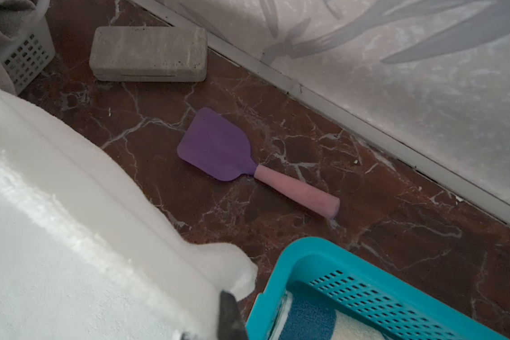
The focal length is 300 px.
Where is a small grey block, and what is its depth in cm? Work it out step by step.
Location: (136, 53)
Edge pixels: (90, 53), (206, 54)
Apparent span = √((206 − 90)² + (54 − 53)²) = 116 px
True span ≈ 16.1 cm
Depth = focal length × true span / apparent span = 300 × 16.1 / 116 = 41.6 cm
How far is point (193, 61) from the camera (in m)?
0.41
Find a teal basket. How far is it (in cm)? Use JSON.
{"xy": [375, 297], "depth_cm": 27.1}
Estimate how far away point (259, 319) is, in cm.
24.7
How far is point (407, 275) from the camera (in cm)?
34.7
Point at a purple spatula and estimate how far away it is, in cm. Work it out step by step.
Location: (213, 147)
Edge pixels: (188, 129), (335, 214)
Apparent span = √((335 − 188)² + (214 − 129)²) = 170 px
True span ≈ 19.9 cm
Depth = focal length × true span / apparent span = 300 × 19.9 / 170 = 35.1 cm
